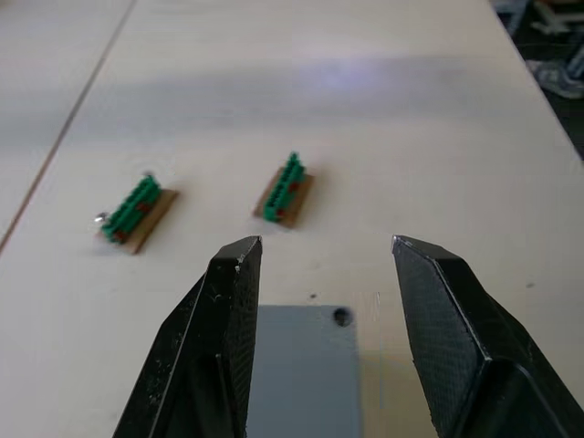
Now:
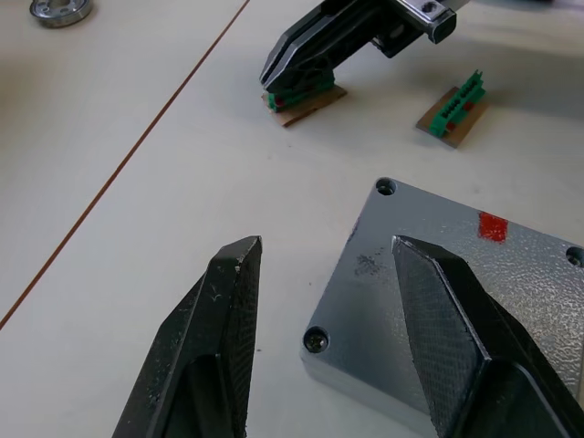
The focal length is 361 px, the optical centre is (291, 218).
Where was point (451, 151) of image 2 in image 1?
[289, 232]
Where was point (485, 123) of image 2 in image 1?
[314, 196]
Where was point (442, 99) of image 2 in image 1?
[270, 183]
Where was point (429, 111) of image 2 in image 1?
[261, 199]
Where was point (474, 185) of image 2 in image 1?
[314, 262]
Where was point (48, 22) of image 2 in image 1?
out of view
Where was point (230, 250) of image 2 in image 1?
on the gripper
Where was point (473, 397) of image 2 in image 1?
on the gripper
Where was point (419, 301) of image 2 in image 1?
on the gripper
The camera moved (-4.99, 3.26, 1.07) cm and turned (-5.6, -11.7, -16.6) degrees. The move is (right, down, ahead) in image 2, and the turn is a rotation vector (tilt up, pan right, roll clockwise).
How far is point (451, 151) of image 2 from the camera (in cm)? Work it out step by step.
Match in image 1: (289, 232)
Lens distortion: small
With the camera's turn undone = (289, 232) rotated by (5.6, 11.7, 16.6) degrees = (364, 207)
Shift in x = 364 − 451 = -87 px
Pixels from centre = 364 − 291 = 73 px
Depth = (focal length × move right − pixels from centre × move ahead) / shift = (361 × (-4.99) − 73 × 1.07) / (-87) = (-1801.39 − 78.11) / (-87) = -1879.5 / (-87) = 21.6 cm
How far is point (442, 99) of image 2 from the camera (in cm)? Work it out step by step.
Match in image 1: (270, 183)
Lens distortion: small
With the camera's turn undone = (270, 183) rotated by (5.6, 11.7, 16.6) degrees = (360, 153)
Shift in x = 360 − 442 = -82 px
Pixels from centre = 360 − 291 = 69 px
Depth = (focal length × move right − pixels from centre × move ahead) / shift = (361 × (-4.99) − 69 × 1.07) / (-82) = (-1801.39 − 73.83) / (-82) = -1875.22 / (-82) = 22.9 cm
